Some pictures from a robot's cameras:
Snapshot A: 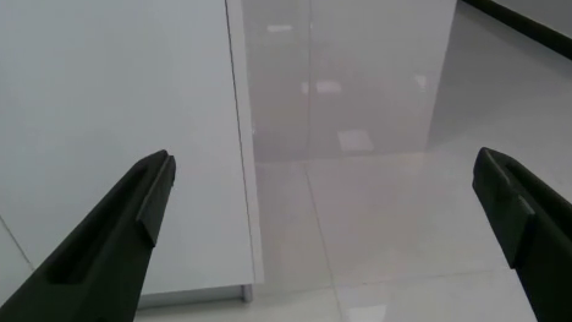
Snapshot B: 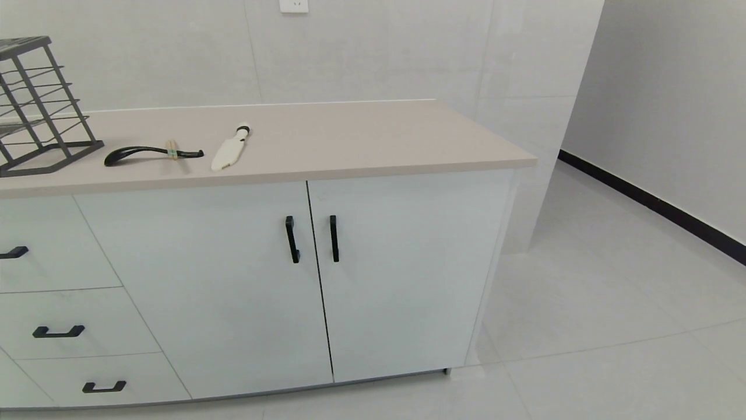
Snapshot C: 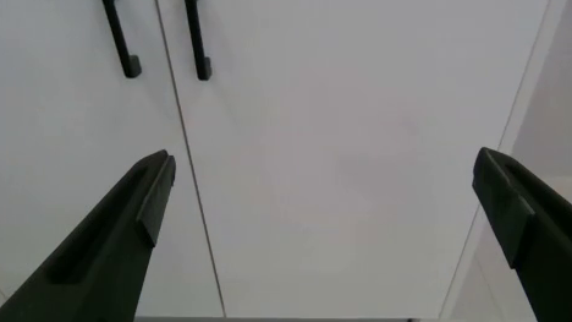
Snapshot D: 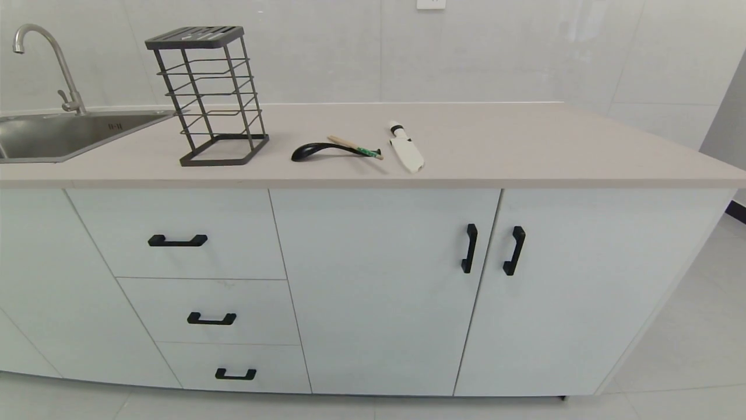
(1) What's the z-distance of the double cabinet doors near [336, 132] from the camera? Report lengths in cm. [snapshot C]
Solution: ~48.7 cm.
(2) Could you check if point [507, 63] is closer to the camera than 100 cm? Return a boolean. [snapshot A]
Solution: False
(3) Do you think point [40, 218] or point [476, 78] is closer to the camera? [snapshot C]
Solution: Point [476, 78].
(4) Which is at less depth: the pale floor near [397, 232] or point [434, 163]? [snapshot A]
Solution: The pale floor near [397, 232].
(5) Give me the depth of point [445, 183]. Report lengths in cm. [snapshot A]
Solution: ~112.8 cm.
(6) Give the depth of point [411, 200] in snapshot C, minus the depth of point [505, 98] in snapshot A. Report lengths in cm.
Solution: -95.0 cm.
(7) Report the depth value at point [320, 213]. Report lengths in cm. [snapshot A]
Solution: ~104.3 cm.
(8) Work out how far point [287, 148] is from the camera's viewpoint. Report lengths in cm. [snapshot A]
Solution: ~124.7 cm.
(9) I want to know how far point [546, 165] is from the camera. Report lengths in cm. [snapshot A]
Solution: ~118.2 cm.
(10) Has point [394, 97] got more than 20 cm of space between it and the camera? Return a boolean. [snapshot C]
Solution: True
